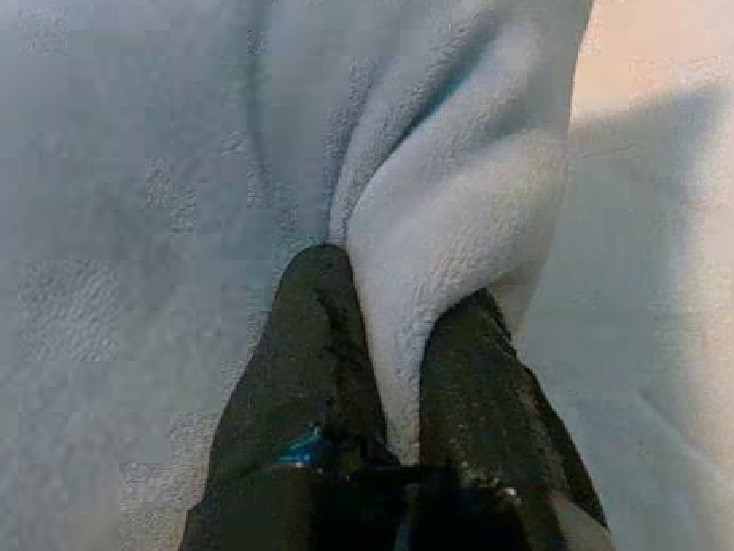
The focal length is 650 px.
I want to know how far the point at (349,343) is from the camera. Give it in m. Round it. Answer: around 0.07 m
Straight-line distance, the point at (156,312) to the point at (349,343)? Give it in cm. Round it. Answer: around 3 cm
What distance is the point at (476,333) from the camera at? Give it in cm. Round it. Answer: around 7 cm
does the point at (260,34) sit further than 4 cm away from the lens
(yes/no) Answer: yes
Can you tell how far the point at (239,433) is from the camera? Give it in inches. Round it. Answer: around 3 in
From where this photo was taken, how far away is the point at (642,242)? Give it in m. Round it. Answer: around 0.31 m
